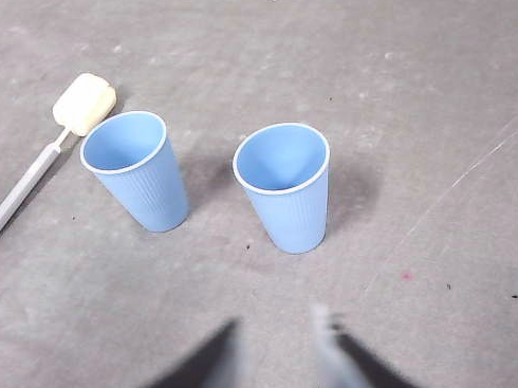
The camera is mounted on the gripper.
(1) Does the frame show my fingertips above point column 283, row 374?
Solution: yes
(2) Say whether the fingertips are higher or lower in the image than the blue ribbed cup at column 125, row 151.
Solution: lower
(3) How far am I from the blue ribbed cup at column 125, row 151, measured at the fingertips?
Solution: roughly 400 millimetres
